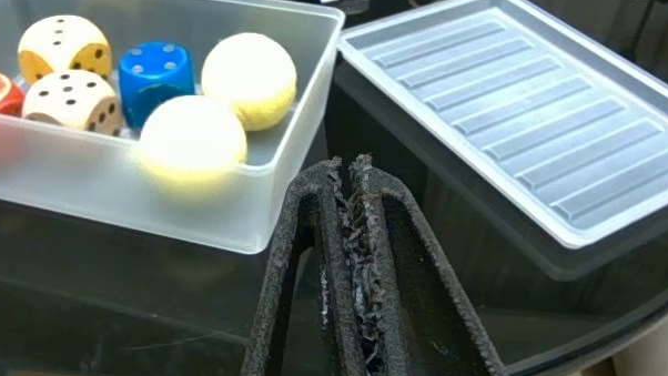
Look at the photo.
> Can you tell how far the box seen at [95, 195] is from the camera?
The depth of the box seen at [95, 195] is 41.4 centimeters.
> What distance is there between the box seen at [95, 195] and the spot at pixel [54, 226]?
Straight-line distance, the box seen at [95, 195] to the spot at pixel [54, 226]: 3.7 centimeters.
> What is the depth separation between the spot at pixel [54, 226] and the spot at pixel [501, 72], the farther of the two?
The spot at pixel [501, 72] is more remote from the camera than the spot at pixel [54, 226] by 14.2 centimeters.
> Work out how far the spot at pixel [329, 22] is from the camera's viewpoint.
The distance between the lens and the spot at pixel [329, 22] is 47.8 centimeters.
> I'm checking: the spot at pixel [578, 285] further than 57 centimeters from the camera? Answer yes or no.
No
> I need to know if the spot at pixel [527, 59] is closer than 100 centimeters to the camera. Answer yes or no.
Yes
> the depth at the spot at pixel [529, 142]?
The spot at pixel [529, 142] appears at a camera distance of 50.7 centimeters.
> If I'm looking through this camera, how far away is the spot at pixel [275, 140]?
From where the picture was taken, the spot at pixel [275, 140] is about 47.3 centimeters away.
